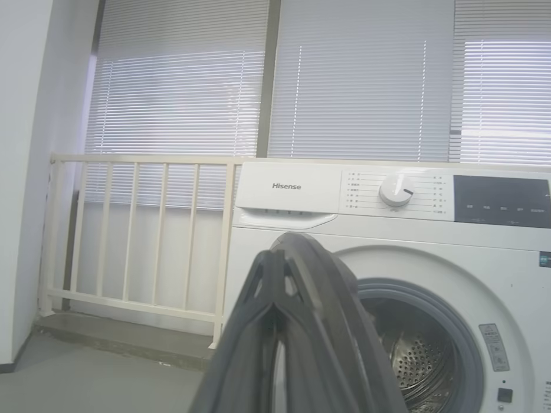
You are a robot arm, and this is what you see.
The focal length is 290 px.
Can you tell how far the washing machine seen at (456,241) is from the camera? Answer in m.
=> The range from the camera to the washing machine seen at (456,241) is 0.443 m.
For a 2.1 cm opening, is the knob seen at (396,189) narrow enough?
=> no
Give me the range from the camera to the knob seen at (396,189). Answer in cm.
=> In this image, the depth of the knob seen at (396,189) is roughly 46.0 cm.
